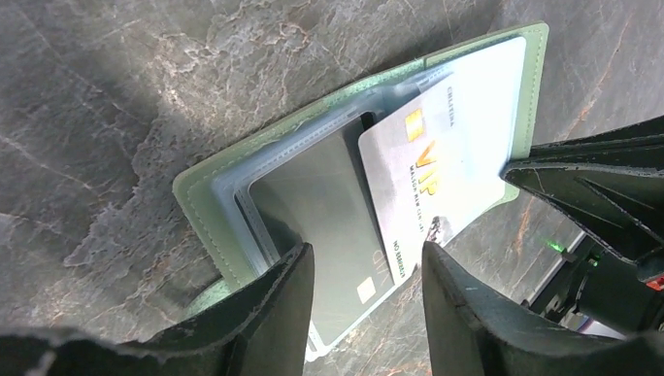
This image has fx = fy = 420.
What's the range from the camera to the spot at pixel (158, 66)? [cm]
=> 11.7 cm
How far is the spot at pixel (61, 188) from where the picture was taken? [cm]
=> 11.3 cm
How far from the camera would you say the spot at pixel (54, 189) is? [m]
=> 0.112 m
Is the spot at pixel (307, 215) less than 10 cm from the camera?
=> No
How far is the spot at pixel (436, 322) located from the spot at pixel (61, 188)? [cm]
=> 10.3 cm
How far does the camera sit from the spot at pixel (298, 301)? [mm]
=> 115 mm
